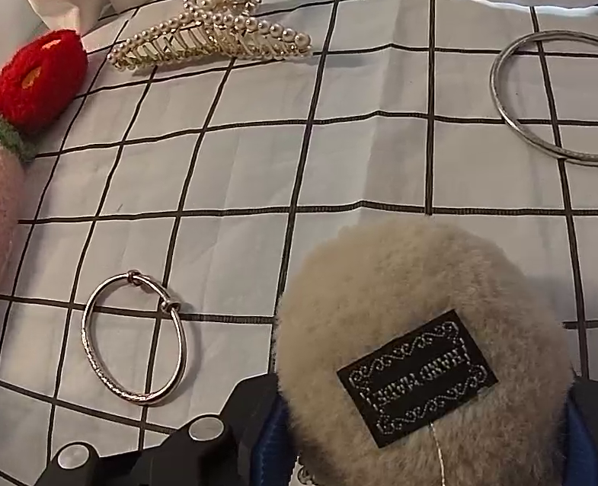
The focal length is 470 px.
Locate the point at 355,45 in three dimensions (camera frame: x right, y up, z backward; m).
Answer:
(0.022, 0.087, -0.193)

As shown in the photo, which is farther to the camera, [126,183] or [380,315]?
[126,183]

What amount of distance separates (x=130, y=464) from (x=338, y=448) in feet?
0.136

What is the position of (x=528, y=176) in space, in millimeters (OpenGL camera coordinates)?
(77, 23, -146)

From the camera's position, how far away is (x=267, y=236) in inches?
6.43

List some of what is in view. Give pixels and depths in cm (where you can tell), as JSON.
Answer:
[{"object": "small silver bangle", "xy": [137, 349]}, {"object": "beige furry round pouch", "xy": [422, 322], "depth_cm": 8.2}, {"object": "large silver bangle", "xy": [578, 97]}]

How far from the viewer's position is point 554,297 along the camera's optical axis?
12.6 centimetres

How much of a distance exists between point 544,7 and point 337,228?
145 mm

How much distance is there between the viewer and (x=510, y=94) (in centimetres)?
16.2

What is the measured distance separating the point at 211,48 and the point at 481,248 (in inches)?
6.83

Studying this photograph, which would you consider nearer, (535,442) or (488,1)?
(535,442)

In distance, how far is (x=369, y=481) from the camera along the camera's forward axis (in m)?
0.078

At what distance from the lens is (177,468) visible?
7.4cm

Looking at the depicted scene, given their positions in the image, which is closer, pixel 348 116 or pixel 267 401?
pixel 267 401

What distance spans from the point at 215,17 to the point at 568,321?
182 millimetres

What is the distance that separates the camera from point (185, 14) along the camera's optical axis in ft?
0.637

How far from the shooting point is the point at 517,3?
0.585 ft

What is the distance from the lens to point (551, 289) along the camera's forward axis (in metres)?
0.128
